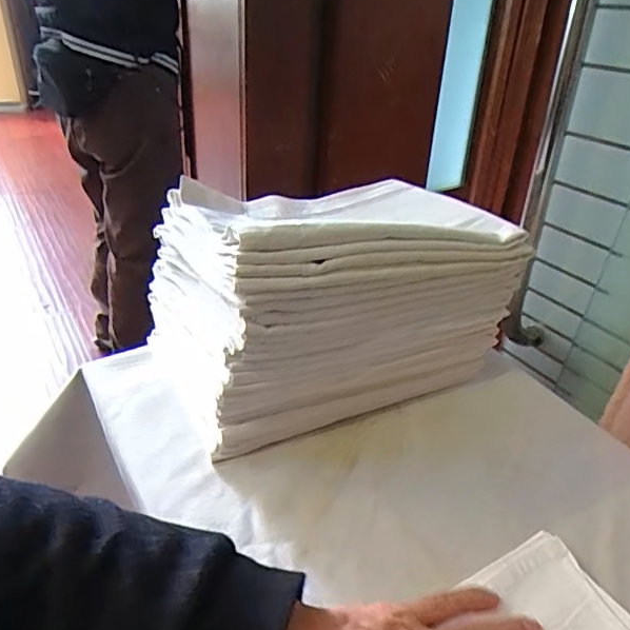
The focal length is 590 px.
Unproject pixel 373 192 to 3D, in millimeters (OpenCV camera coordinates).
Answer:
(62, -130, 623)

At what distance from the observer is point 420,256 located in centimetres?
46.4

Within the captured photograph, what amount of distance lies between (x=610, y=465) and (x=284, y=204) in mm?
374

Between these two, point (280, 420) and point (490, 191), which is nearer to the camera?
point (280, 420)

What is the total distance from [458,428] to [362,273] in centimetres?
18.0

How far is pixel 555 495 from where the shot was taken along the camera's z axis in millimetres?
464

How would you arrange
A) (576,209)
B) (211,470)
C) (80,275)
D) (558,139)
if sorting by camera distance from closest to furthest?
1. (211,470)
2. (558,139)
3. (576,209)
4. (80,275)

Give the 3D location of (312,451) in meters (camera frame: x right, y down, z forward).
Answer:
(-0.002, 0.109, 0.478)

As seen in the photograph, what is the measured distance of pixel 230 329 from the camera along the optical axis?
0.435m

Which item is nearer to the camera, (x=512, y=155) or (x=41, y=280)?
(x=512, y=155)

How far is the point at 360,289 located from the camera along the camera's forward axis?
1.475ft

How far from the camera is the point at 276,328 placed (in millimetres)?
426

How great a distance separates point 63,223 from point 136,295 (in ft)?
3.086

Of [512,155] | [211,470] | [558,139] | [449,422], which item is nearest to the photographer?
[211,470]

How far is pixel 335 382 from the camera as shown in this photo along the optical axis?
1.608 ft

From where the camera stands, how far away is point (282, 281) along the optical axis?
0.411 meters

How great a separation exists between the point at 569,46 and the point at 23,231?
2.161 metres

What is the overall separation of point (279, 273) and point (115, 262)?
3.603 ft

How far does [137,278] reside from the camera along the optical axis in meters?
1.424

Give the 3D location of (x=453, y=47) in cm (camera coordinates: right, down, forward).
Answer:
(40.1, -77.3, 169.7)

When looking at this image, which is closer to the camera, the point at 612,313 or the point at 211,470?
the point at 211,470

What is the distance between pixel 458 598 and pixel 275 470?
0.167 metres

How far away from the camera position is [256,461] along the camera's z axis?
481 mm
